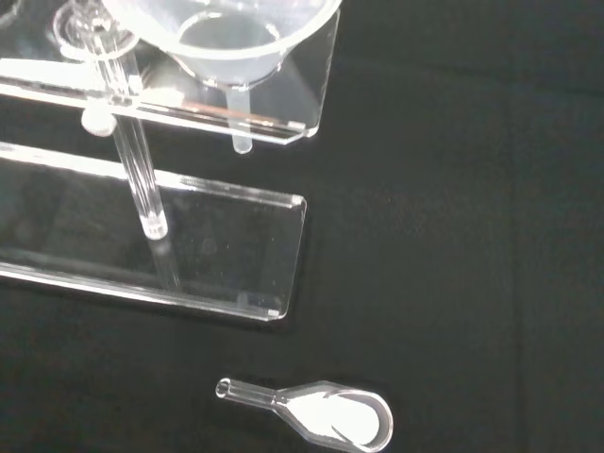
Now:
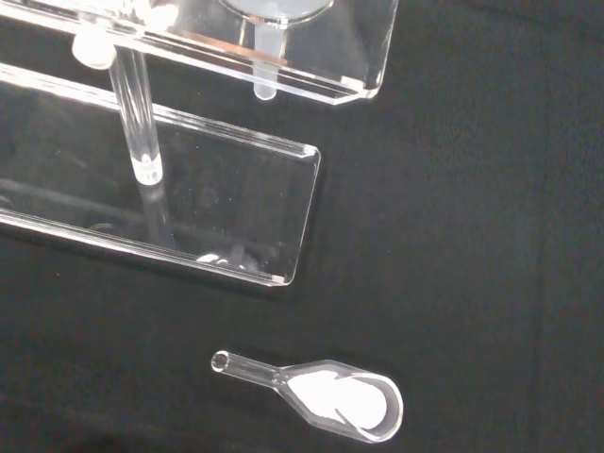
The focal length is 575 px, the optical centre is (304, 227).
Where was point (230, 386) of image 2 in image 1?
[234, 411]
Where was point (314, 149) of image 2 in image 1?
[301, 198]
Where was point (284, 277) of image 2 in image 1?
[279, 311]
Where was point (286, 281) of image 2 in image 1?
[280, 314]
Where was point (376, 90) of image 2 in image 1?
[314, 129]
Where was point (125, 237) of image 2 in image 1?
[136, 284]
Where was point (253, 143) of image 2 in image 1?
[246, 198]
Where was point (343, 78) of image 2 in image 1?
[290, 123]
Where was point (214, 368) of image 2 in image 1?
[218, 394]
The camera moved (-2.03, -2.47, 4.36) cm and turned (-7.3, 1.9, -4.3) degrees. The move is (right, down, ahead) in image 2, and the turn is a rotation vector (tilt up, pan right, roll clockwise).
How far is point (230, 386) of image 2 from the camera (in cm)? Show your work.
Same point in image 1: (234, 411)
Lens distortion: small
Corrected for the turn = (234, 411) rotated by (7.3, -1.9, 4.3) degrees = (206, 328)
Parallax in y = 328 - 386 = -58 px
Pixels from centre = 328 - 227 = 101 px
Depth = (focal length × move down - pixels from centre × move ahead) / parallax = (575 × (-2.47) - 101 × 4.36) / (-58) = (-1420.25 - 440.36) / (-58) = -1860.61 / (-58) = 32.1 cm
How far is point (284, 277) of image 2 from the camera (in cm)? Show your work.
Same point in image 1: (279, 311)
Lens distortion: small
Corrected for the turn = (279, 311) rotated by (7.3, -1.9, 4.3) degrees = (257, 235)
Parallax in y = 235 - 277 = -42 px
Pixels from centre = 235 - 227 = 8 px
Depth = (focal length × move down - pixels from centre × move ahead) / parallax = (575 × (-2.47) - 8 × 4.36) / (-42) = (-1420.25 - 34.88) / (-42) = -1455.13 / (-42) = 34.6 cm
